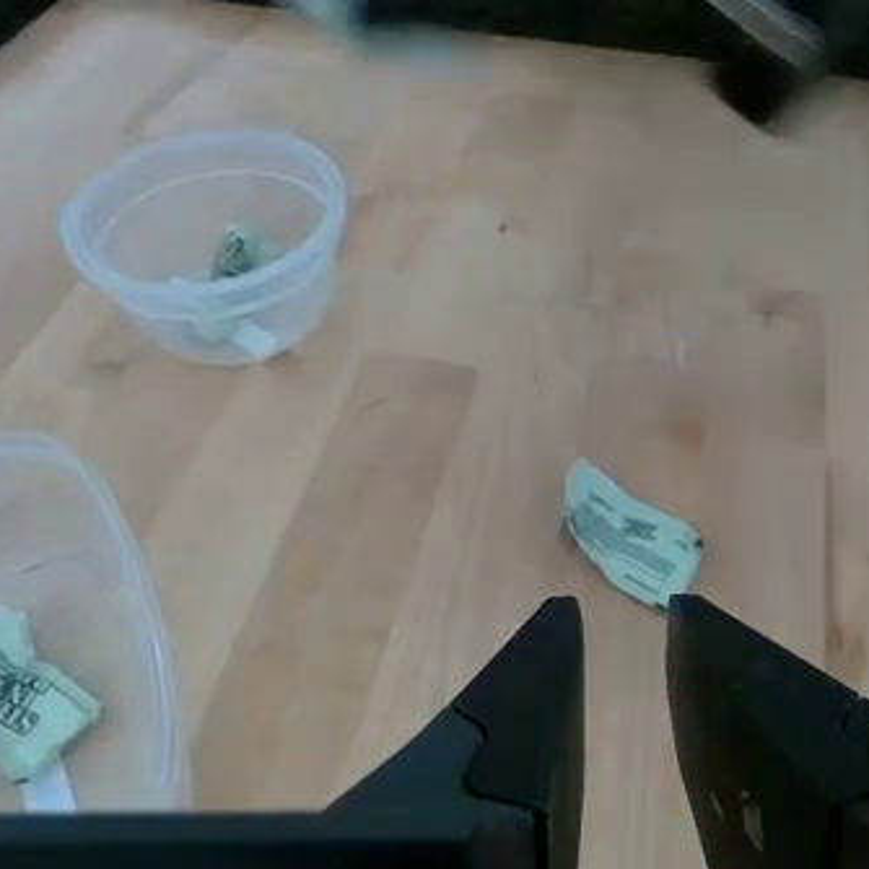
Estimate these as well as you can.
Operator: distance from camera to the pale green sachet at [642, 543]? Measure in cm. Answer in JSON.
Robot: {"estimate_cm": 29.0}
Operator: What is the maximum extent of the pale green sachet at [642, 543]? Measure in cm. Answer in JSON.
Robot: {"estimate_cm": 5.1}
